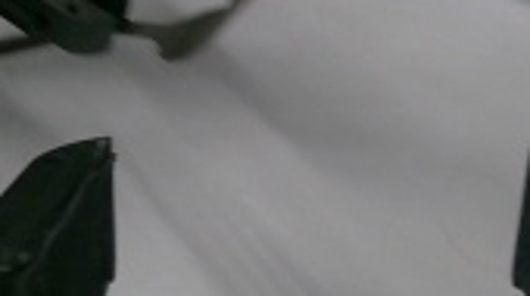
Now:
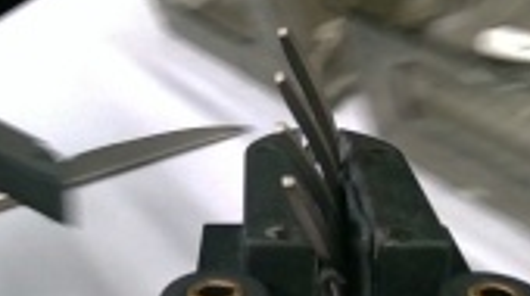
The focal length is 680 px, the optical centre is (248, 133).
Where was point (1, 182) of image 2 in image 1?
moved
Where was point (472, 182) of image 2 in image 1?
out of view
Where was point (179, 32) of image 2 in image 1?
out of view
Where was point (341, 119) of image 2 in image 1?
out of view
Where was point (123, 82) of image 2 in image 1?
out of view
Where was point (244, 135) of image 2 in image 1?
out of view
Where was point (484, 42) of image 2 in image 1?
out of view
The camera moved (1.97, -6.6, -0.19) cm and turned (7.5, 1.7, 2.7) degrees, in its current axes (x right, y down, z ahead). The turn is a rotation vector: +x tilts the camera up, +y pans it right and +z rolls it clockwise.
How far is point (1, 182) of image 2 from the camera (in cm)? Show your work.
Same point in image 1: it moved, so can't triangulate
Depth ≈ 20.0 cm
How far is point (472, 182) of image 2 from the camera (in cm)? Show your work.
Same point in image 1: out of view, so can't triangulate
Depth ≈ 25.2 cm
